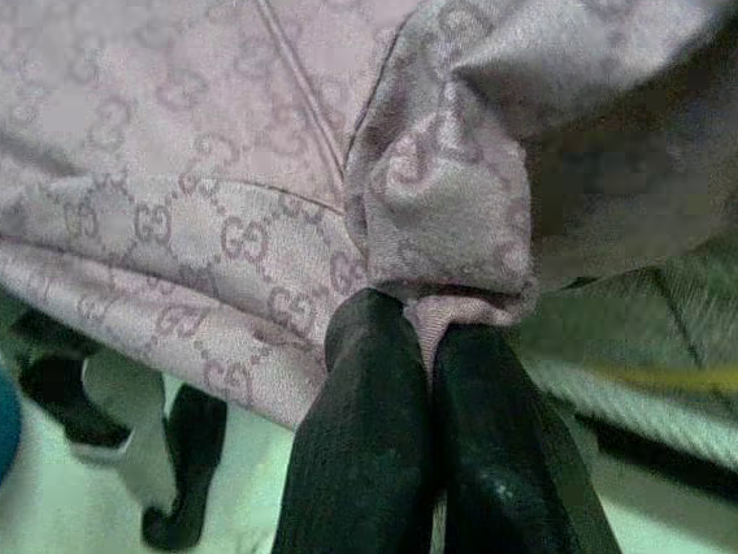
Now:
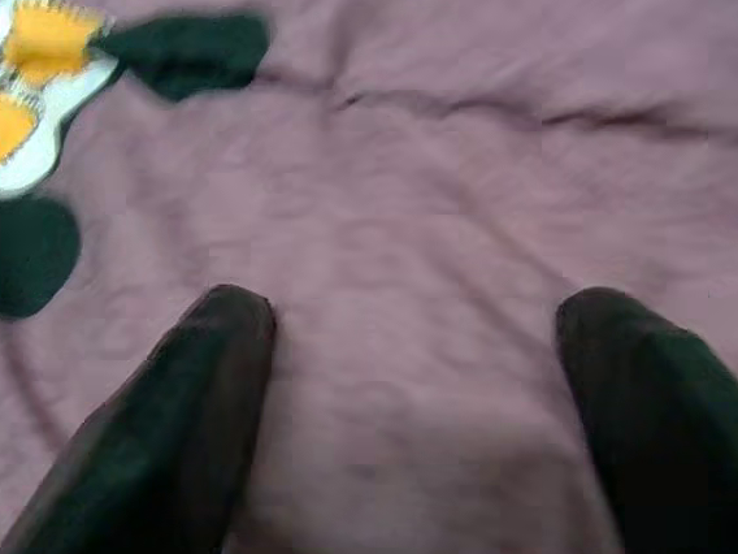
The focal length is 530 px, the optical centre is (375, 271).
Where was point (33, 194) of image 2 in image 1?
out of view
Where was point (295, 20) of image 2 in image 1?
out of view
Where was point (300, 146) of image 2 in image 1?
out of view
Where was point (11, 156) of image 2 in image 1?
out of view
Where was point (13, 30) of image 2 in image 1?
out of view
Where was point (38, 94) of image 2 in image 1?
out of view
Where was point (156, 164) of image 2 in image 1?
out of view
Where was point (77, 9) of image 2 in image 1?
out of view
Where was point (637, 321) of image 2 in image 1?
on the gripper
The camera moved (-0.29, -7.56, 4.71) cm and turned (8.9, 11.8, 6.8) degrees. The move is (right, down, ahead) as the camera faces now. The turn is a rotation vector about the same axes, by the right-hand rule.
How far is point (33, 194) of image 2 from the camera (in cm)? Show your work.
Same point in image 1: out of view, so can't triangulate
Depth ≈ 13.1 cm
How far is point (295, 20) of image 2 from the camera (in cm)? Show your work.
Same point in image 1: out of view, so can't triangulate
Depth ≈ 15.3 cm
